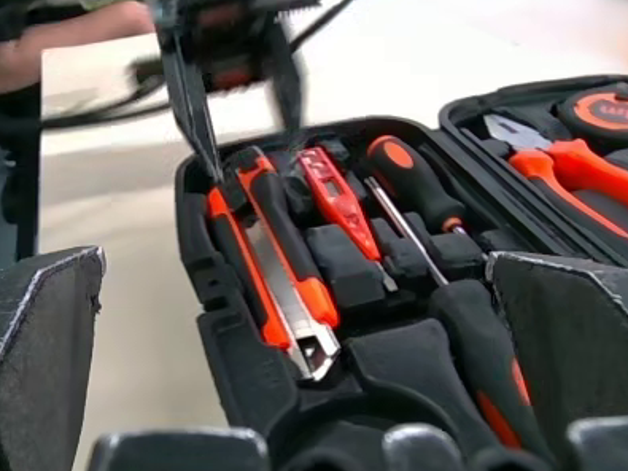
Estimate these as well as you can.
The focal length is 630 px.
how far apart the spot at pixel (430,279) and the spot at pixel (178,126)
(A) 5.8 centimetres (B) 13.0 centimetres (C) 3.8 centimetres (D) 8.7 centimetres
(B)
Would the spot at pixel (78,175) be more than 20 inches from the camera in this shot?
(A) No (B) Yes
(A)
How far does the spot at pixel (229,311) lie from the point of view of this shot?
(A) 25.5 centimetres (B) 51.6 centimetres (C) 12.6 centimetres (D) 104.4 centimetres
(A)
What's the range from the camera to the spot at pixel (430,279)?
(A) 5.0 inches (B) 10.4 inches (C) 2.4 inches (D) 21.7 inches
(B)
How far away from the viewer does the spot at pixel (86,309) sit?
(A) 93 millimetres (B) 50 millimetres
(A)
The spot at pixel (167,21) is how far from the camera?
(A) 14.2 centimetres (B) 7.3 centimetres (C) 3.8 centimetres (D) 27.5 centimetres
(D)
